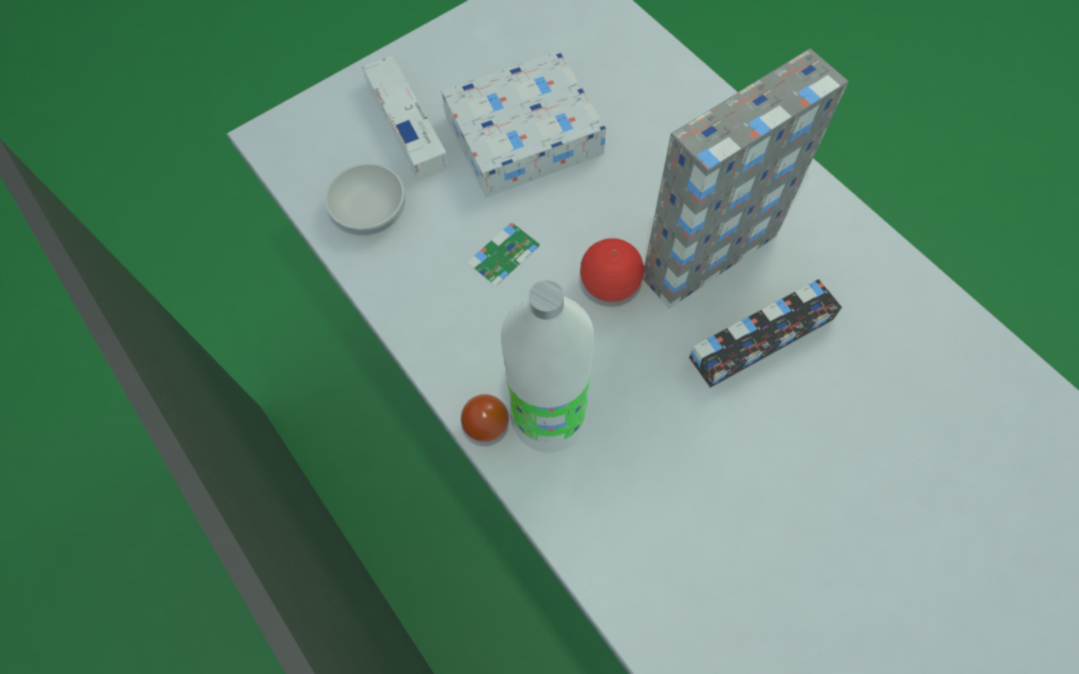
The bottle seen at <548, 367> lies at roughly 0.720m from the camera.
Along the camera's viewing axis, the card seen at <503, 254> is 1.055m out.
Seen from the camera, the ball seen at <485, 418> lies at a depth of 0.900m.
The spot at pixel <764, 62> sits 2.217m from the camera.
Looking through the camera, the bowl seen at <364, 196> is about 1.095m away.
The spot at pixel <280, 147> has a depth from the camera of 1.139m.
